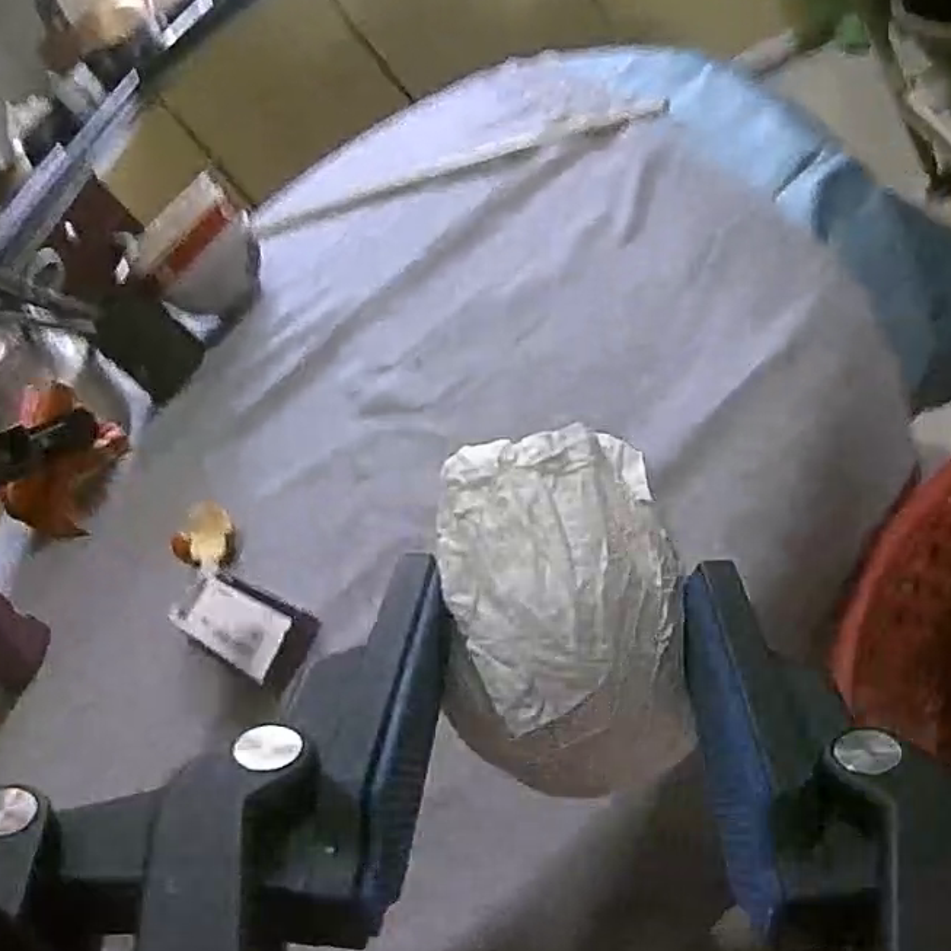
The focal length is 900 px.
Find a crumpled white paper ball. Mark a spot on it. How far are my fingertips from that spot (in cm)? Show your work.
Where the fingertips would meet: pixel (562, 590), depth ~ 12.9 cm
Crumpled white paper ball: pixel (559, 608), depth ~ 11.0 cm
Ahead = object depth - fingertip depth = 11.0 - 12.9 = -1.9 cm
Right of the fingertips ~ 0.0 cm
Down from the fingertips ~ -0.3 cm
Straight-line distance = sqrt(ahead**2 + right**2 + down**2) = sqrt((-1.9)**2 + 0.0**2 + (-0.3)**2) = 1.9 cm
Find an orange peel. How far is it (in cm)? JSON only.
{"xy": [207, 527], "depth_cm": 53.5}
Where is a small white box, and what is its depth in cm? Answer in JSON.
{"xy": [246, 622], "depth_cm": 45.1}
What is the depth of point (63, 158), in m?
1.353
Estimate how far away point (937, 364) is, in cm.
50.7
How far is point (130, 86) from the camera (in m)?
1.630
